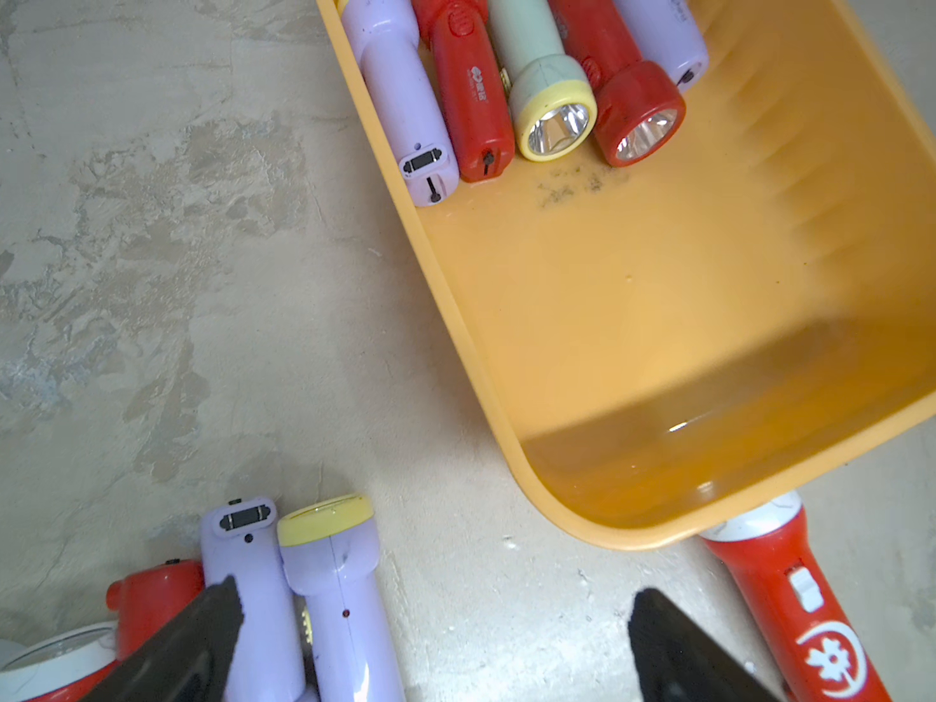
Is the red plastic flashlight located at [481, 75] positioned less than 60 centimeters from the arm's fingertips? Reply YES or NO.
YES.
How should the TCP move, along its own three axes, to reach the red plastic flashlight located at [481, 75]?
Right: 2.3 centimeters, up: 11.9 centimeters, forward: 22.3 centimeters.
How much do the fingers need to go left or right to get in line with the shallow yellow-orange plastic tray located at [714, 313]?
Right: 16.3 centimeters.
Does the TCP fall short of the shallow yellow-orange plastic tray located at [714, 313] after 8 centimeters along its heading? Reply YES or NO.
YES.
